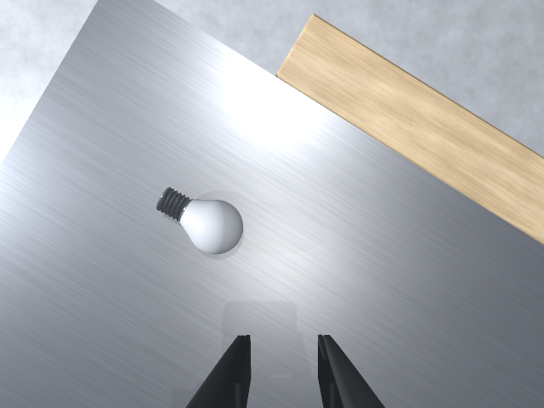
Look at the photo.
Where along the depth axis is the bulb at pixel [204, 220], counting from the camera?
A: 22.1 cm
B: 36.1 cm
Answer:
A
distance camera point [517, 163]
A: 40.7 cm
B: 25.4 cm
Answer:
B
quick q: point [495, 164] under 32 cm from the cam?
A: Yes
B: No
Answer:
A
What's the z-distance of point [201, 133] from the camera?
A: 13.1 cm
B: 25.1 cm
Answer:
B
How much distance separates the camera from point [85, 85]?
A: 44.0 cm
B: 25.0 cm
Answer:
B
For this image, determine the depth of point [280, 381].
A: 25.8 cm
B: 17.8 cm
Answer:
A
How far is point [240, 205] from me, looking through this camera?
A: 25.3 cm
B: 43.0 cm
Answer:
A
